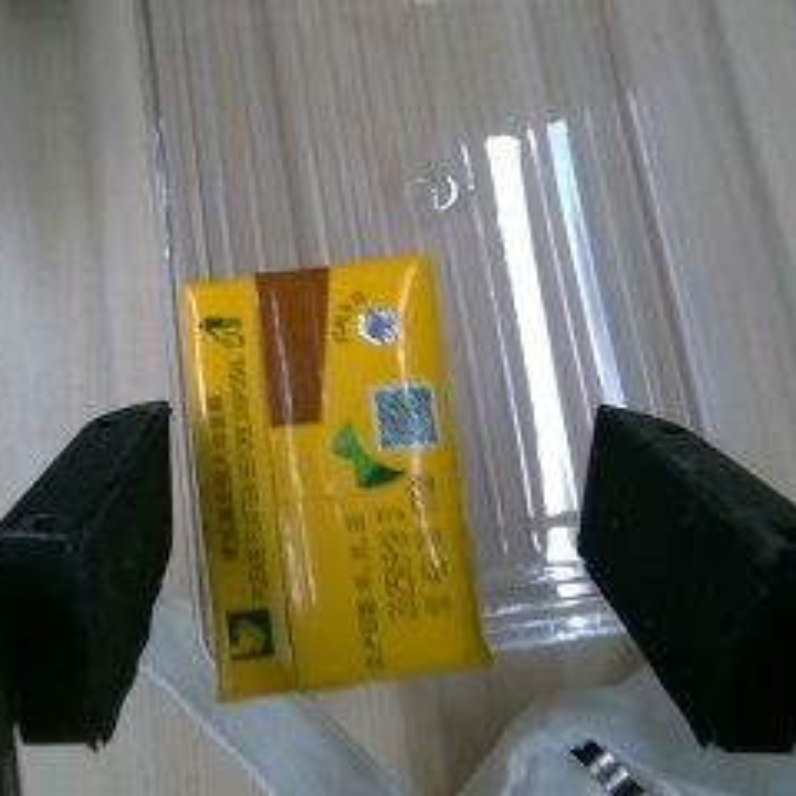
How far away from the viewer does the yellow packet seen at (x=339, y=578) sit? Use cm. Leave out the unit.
10.3
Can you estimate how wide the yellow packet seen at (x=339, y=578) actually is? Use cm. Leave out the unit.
3.8
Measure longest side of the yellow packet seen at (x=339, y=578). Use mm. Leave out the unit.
61
